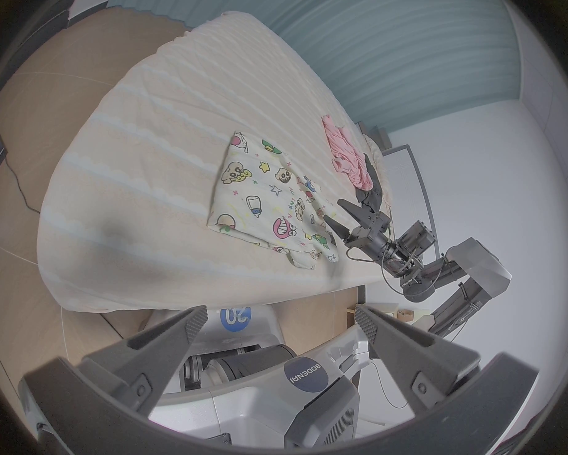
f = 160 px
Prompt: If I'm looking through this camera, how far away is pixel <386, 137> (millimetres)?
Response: about 1721 millimetres

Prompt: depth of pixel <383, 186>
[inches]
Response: about 52 inches

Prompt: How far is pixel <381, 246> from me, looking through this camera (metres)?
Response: about 0.31 metres

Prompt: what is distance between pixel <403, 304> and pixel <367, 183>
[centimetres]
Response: about 137 centimetres

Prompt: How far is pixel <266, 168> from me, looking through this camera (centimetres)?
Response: about 29 centimetres

